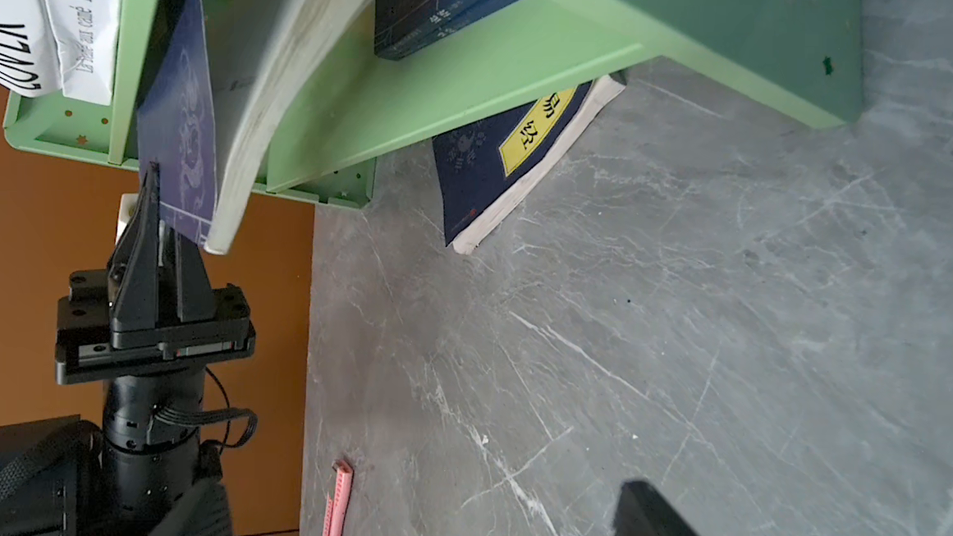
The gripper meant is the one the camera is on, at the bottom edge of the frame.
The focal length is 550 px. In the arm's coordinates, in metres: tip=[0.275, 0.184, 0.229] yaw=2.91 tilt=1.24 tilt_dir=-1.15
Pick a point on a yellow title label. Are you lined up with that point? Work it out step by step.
Yellow title label: at (516, 153)
Going straight down, the gripper lands at: (948, 466)
Gap right in the image ≈ -0.196 m
Gap up in the image ≈ 0.194 m
Image right, in the arm's axes = (cos(yaw), sin(yaw)) = (cos(2.91), sin(2.91)) = (-0.973, 0.230)
Image up, in the arm's axes = (-sin(yaw), cos(yaw)) = (-0.230, -0.973)
Move = gap right · image right + gap up · image up = -0.196 · (-0.973, 0.230) + 0.194 · (-0.230, -0.973) = (0.146, -0.234) m
Target = tip + move = (0.275, 0.184) + (0.146, -0.234) = (0.421, -0.050) m
Distance to move = √(0.146² + (-0.234)²) = 0.276 m
Lined up (within 0.02 m)? 0.276 ≥ 0.02, so no
